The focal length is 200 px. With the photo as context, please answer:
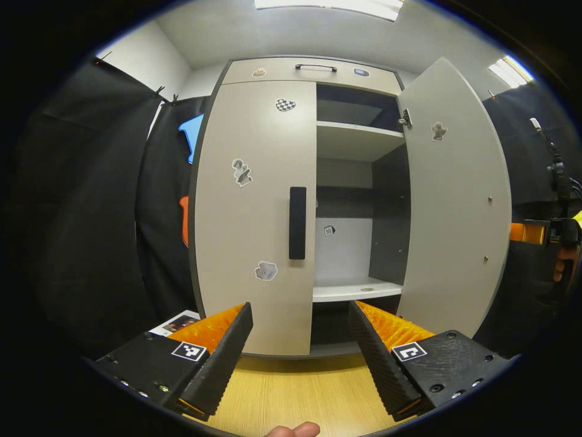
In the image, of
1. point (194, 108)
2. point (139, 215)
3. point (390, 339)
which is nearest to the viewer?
point (390, 339)

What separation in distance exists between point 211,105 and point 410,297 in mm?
684

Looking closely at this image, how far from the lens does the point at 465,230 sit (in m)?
0.214

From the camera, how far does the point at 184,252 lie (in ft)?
2.434

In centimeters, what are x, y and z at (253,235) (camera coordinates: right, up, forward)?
(-7.0, -3.6, 35.7)

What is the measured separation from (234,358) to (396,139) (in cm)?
53.6

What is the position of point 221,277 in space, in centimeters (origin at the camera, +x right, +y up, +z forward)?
(-14.2, -13.4, 35.8)

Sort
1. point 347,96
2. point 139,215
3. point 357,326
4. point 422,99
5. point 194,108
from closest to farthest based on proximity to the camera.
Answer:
point 357,326, point 422,99, point 347,96, point 139,215, point 194,108

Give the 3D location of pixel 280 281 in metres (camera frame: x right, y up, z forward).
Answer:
(-0.021, -0.138, 0.359)

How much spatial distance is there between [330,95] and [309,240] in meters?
0.427

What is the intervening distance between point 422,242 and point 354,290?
0.680 ft

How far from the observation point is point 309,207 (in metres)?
0.355

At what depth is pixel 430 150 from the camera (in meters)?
0.292

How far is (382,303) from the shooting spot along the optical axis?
0.479 metres

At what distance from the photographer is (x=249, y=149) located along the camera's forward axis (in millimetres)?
354

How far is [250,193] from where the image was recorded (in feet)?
1.169

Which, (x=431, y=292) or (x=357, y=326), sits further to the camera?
(x=431, y=292)

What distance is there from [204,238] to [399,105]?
23.16 inches

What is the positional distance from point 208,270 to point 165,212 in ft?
1.835

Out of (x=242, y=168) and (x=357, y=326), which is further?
(x=242, y=168)

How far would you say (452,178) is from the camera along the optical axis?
242mm

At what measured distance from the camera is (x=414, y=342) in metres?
0.063
